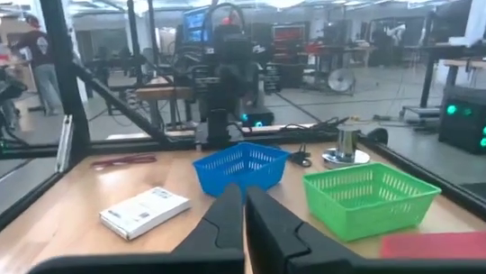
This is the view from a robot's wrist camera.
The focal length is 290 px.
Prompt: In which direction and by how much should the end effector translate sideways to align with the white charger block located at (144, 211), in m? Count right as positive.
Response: -0.134

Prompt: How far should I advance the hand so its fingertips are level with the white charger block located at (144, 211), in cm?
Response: 29.4

